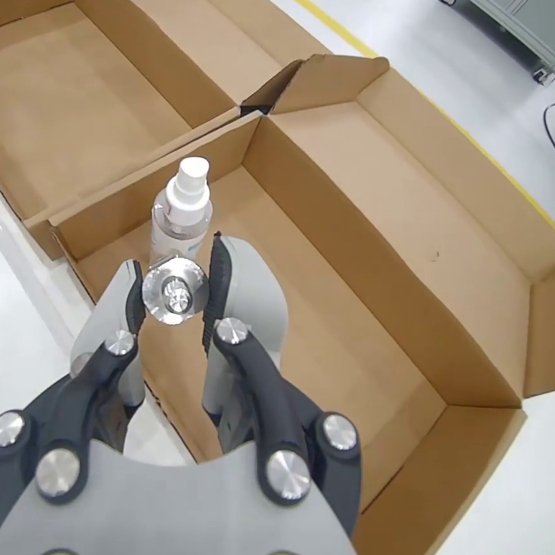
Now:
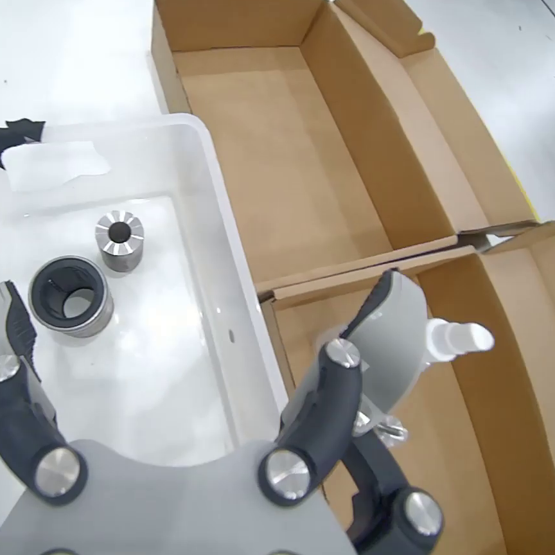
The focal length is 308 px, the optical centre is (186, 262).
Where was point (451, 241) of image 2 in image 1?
[234, 113]
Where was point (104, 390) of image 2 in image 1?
out of view
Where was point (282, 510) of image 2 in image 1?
on the gripper
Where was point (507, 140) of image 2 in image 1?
[371, 38]
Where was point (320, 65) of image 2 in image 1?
[93, 9]
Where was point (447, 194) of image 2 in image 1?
[232, 75]
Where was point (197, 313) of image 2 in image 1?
[23, 279]
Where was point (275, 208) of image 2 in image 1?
[80, 153]
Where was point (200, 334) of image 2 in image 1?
[31, 297]
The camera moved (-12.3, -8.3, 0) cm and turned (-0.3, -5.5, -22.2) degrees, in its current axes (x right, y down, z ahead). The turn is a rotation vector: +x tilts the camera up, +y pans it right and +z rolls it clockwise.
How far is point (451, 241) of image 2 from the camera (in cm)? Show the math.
Same point in image 1: (234, 113)
Lens distortion: too large to triangulate
Depth by eye ≈ 25.9 cm
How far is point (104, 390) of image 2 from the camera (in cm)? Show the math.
Same point in image 1: out of view, so can't triangulate
Depth by eye ≈ 25.3 cm
